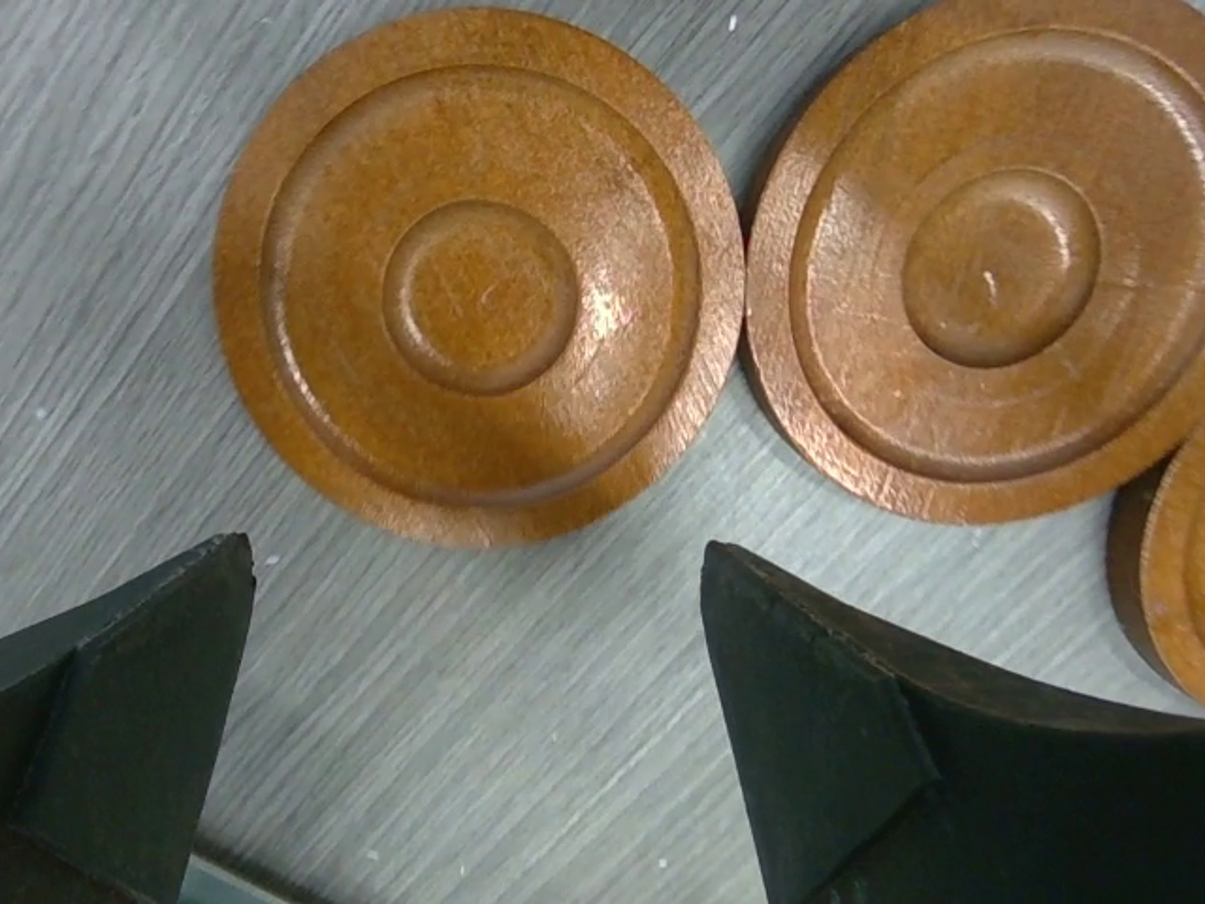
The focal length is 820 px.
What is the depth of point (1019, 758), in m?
0.061
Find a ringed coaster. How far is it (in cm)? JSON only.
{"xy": [479, 243], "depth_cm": 17.0}
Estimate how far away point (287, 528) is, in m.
0.194
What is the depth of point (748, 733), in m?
0.122
